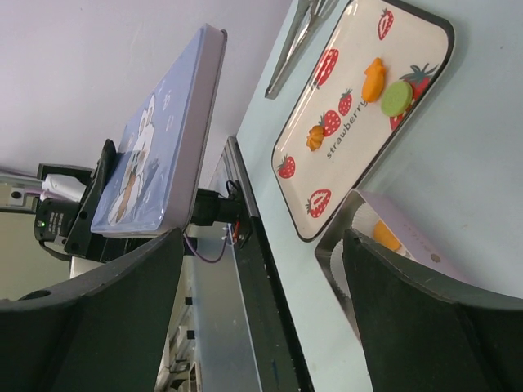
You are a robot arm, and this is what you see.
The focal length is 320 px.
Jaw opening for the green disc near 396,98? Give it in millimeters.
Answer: 44mm
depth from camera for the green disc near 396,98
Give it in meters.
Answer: 0.398m
